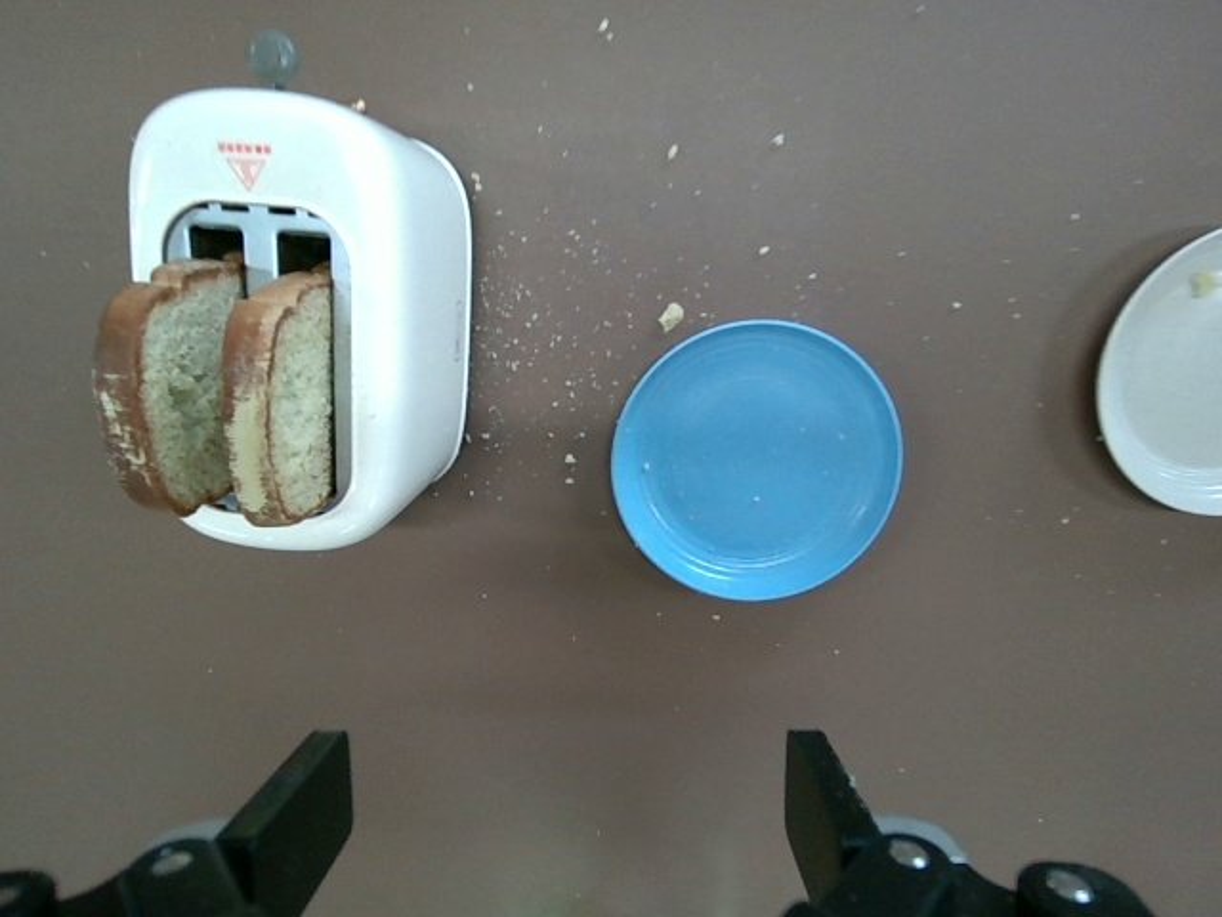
To put the bread slice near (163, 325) where the plate near (757, 453) is, should it go right or left in the photo? Right.
Can you tell whether the plate near (757, 453) is farther from the camera or closer to it than the bread slice? Farther.
I'm curious, is the plate near (757, 453) wider than 18 inches? Answer yes or no. No.
